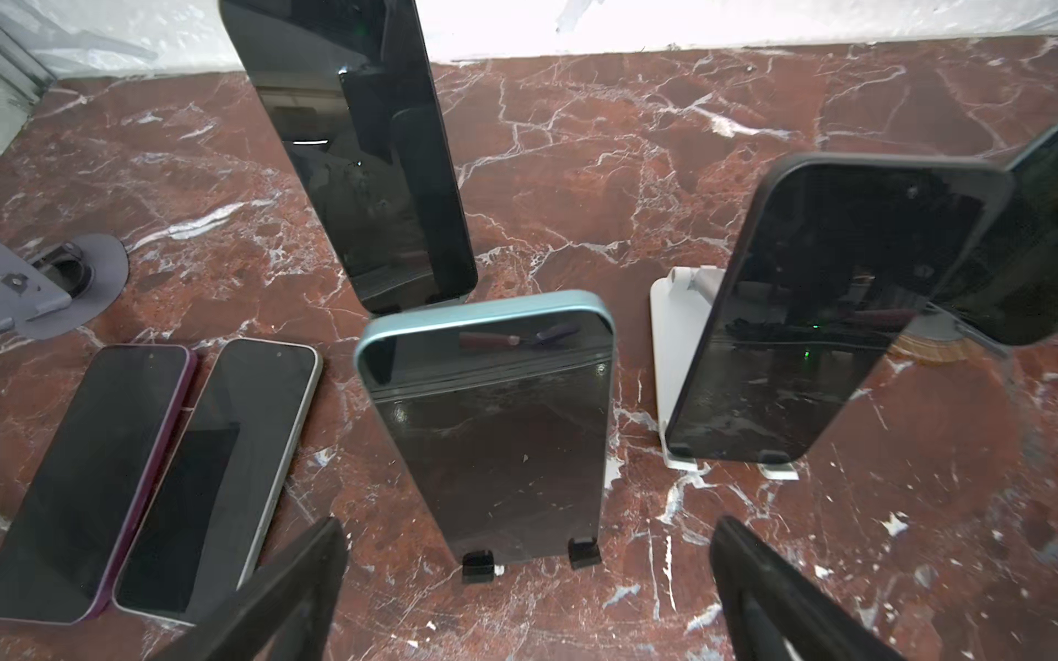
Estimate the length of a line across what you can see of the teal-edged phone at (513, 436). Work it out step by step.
Real size ≈ 7.0 cm
Endpoints: (399, 452), (609, 424)
Size in pixels = √((609 − 399)² + (452 − 424)²) = 212 px
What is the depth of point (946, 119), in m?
0.317
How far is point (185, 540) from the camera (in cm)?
20.9
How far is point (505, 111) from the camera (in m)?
0.343
